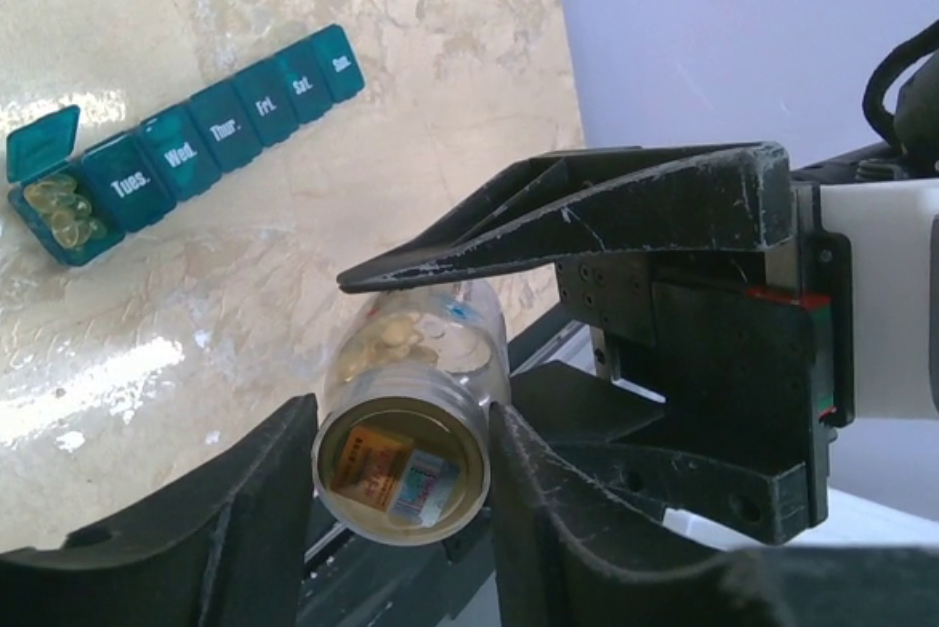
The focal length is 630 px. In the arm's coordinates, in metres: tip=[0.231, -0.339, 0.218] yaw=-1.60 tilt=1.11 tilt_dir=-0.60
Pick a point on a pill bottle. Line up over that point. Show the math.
Pill bottle: pixel (417, 374)
Where the gripper would land: (402, 411)
Error right in the image ≈ 0.000 m
Error up in the image ≈ 0.009 m
Image right, in the arm's axes = (cos(yaw), sin(yaw)) = (cos(-1.60), sin(-1.60)) = (-0.029, -1.000)
Image up, in the arm's axes = (-sin(yaw), cos(yaw)) = (1.000, -0.029)
Move = error right · image right + error up · image up = 0.000 · (-0.029, -1.000) + 0.009 · (1.000, -0.029) = (0.009, 0.000) m
New position = tip + move = (0.231, -0.339) + (0.009, 0.000) = (0.240, -0.339) m
Distance to move = √(0.009² + 0.000²) = 0.009 m
Lined up already (within 0.02 m)? 0.009 < 0.02, so yes
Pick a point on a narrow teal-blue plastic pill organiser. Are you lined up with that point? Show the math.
Narrow teal-blue plastic pill organiser: pixel (96, 198)
Where the gripper would land: (402, 411)
Error right in the image ≈ -0.004 m
Error up in the image ≈ 0.073 m
Image right, in the arm's axes = (cos(yaw), sin(yaw)) = (cos(-1.60), sin(-1.60)) = (-0.029, -1.000)
Image up, in the arm's axes = (-sin(yaw), cos(yaw)) = (1.000, -0.029)
Move = error right · image right + error up · image up = -0.004 · (-0.029, -1.000) + 0.073 · (1.000, -0.029) = (0.073, 0.002) m
New position = tip + move = (0.231, -0.339) + (0.073, 0.002) = (0.304, -0.337) m
Distance to move = √(0.073² + 0.002²) = 0.073 m
Lined up (within 0.02 m)? 0.073 ≥ 0.02, so no
